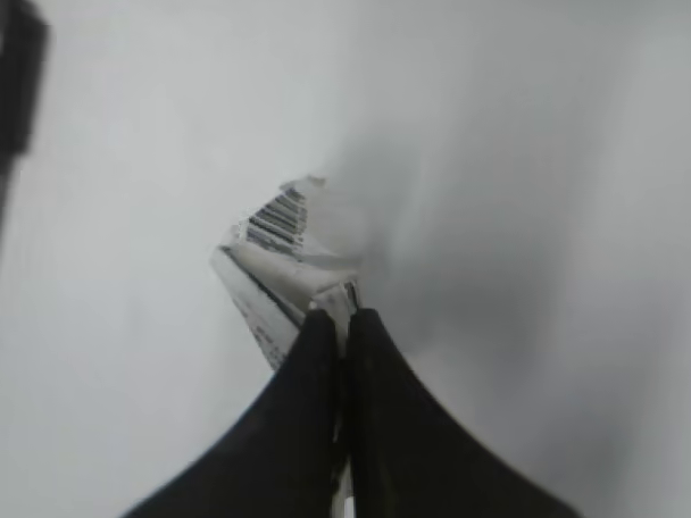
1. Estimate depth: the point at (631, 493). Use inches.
7.8 inches
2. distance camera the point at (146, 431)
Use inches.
6.9 inches
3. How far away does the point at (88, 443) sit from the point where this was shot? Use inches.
6.9 inches
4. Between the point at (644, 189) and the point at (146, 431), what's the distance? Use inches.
6.6 inches
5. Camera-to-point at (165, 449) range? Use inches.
7.0 inches
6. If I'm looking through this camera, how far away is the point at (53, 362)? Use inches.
6.5 inches
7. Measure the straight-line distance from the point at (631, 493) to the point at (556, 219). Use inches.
4.1 inches
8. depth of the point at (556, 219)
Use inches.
6.6 inches
